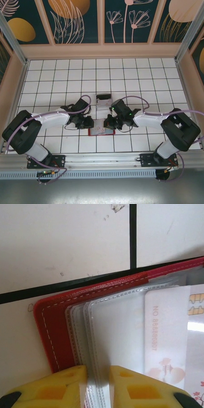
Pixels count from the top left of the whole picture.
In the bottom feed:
Operator: What's the distance from the claw tips to the pale pink credit card at [176, 335]? Report lengths in inches. Round it. Say it as you would aloud.
Robot: two inches
